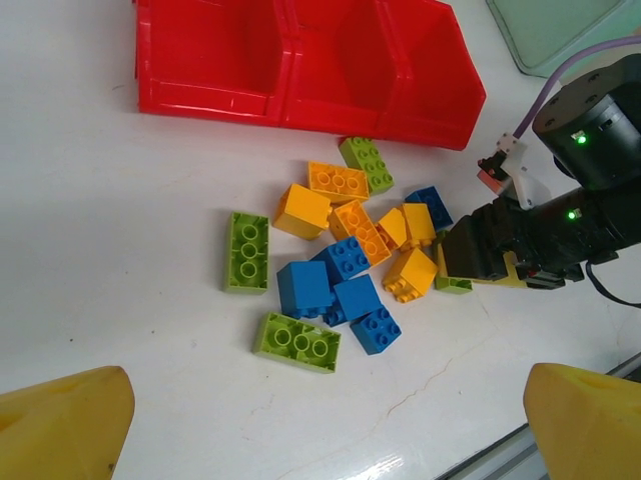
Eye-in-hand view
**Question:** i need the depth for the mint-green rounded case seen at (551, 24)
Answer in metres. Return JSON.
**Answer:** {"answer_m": 0.624}

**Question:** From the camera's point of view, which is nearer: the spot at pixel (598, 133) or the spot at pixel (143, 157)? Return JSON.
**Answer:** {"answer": "spot at pixel (598, 133)"}

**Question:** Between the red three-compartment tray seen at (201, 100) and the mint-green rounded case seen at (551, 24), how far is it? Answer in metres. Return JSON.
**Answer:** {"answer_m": 0.602}

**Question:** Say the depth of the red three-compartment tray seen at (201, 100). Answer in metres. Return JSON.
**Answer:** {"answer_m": 0.323}

